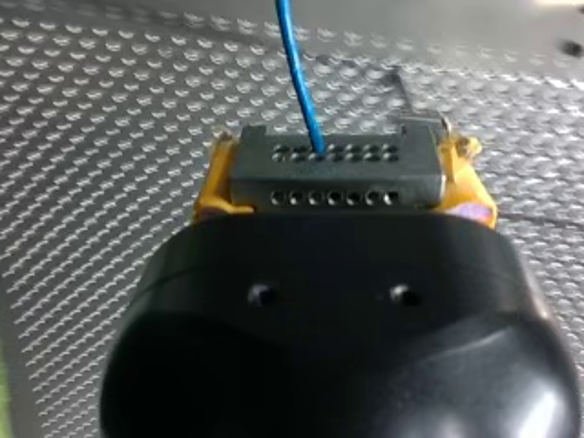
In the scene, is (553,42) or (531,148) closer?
(553,42)

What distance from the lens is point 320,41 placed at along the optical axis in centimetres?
41.9

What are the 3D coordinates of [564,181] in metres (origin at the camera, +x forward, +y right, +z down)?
(0.462, 0.234, -0.032)

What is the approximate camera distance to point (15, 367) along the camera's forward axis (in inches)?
24.66

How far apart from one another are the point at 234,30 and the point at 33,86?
0.566ft

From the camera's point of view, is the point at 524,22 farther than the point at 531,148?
No

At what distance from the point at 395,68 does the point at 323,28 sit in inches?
2.48

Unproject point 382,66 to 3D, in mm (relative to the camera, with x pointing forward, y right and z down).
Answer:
(424, 70, -119)

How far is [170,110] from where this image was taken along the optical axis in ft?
1.496

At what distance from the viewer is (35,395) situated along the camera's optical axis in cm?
64.7

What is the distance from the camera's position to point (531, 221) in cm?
48.2

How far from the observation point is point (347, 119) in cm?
44.8

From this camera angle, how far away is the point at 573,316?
1.737 ft

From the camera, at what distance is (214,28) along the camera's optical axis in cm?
42.0

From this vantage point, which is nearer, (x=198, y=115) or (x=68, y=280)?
(x=198, y=115)

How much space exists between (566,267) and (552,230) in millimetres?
45

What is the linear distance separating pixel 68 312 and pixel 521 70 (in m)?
0.487

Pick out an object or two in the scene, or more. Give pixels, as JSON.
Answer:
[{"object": "connector", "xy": [369, 183]}]
